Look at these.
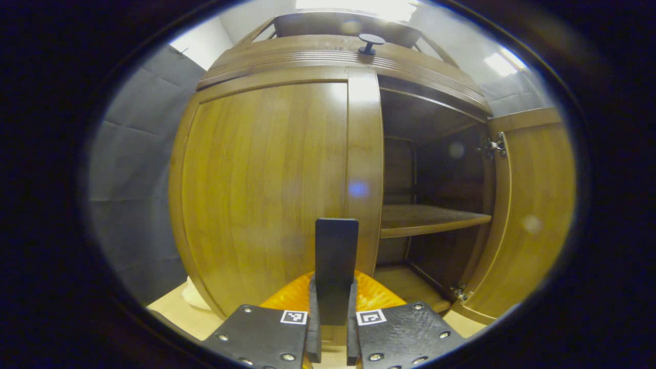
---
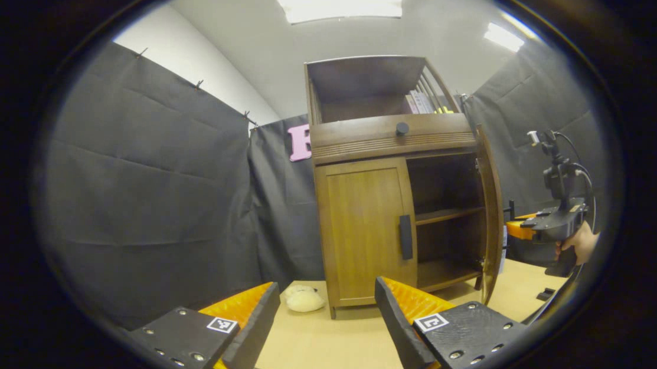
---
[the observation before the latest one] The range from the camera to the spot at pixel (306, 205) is 162 millimetres.
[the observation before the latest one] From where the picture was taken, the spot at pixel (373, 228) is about 150 millimetres away.
